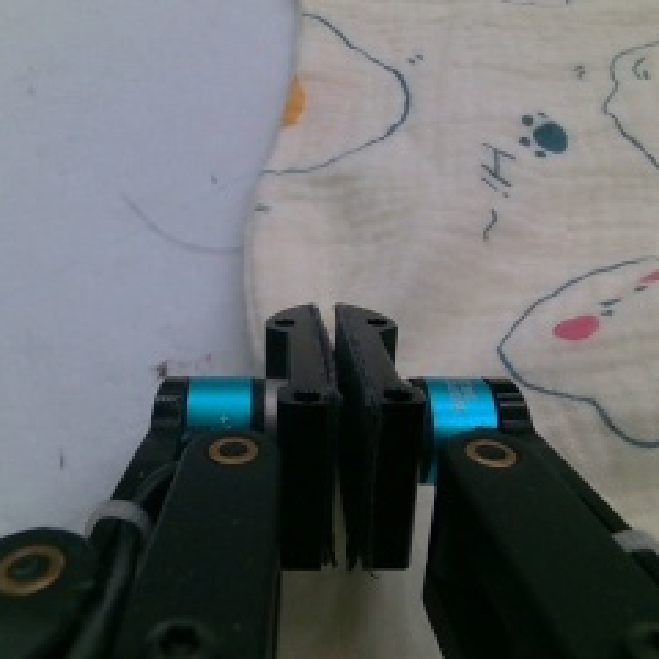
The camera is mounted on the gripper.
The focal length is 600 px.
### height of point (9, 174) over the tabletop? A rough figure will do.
0 mm

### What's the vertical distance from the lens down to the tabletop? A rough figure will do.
115 mm

